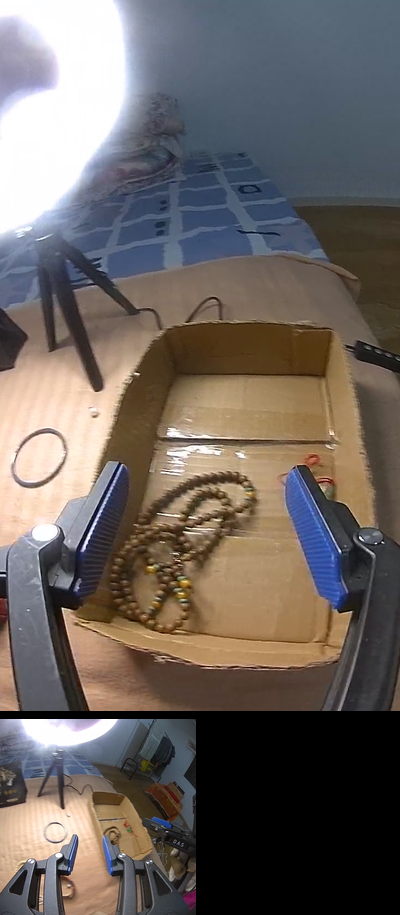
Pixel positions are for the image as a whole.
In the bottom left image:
| distance from the open cardboard box at pixel [134, 811] to the point at [46, 741] | 0.383 metres. |
| depth to the open cardboard box at pixel [134, 811] | 0.355 metres. |
| camera depth of the green pendant at pixel [129, 830] | 0.358 metres. |
| farther from lens, the black tripod at pixel [60, 779] or the point at [113, 756] | The point at [113, 756]. |
| distant one of the point at [143, 771], the point at [58, 742] | The point at [143, 771]. |
| depth at the point at [130, 818] | 0.374 metres. |
